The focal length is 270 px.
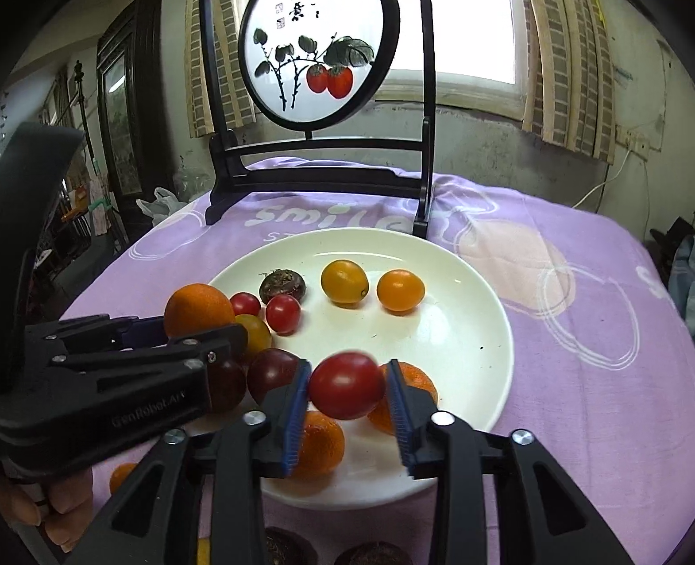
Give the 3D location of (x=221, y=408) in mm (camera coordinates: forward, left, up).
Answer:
(149, 81, -79)

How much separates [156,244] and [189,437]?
41.1 centimetres

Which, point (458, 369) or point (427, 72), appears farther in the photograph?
point (427, 72)

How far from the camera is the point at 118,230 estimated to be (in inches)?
51.63

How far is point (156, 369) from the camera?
0.070 m

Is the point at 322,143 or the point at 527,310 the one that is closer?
the point at 527,310

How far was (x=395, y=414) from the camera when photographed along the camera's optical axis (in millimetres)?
84

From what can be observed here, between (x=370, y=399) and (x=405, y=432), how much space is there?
0.028 m

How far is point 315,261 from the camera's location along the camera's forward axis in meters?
0.277

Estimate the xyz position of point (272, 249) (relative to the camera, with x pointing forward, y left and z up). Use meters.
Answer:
(0.274, 0.077, 0.034)

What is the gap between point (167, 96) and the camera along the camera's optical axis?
0.960 metres

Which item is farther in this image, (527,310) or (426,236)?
(426,236)

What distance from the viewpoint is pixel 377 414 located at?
0.446ft

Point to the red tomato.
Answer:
[347,385]

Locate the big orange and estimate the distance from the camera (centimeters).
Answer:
(200, 309), 13.7 centimeters

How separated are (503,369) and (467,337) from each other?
5.0 centimetres

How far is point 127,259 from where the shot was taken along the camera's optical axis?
1.098ft

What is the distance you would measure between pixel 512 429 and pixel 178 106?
1657 mm

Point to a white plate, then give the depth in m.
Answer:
(459, 329), 0.202 m

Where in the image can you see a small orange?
(120,477)

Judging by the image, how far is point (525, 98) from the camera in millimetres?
598

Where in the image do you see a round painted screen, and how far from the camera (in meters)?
[317, 174], 0.389 meters
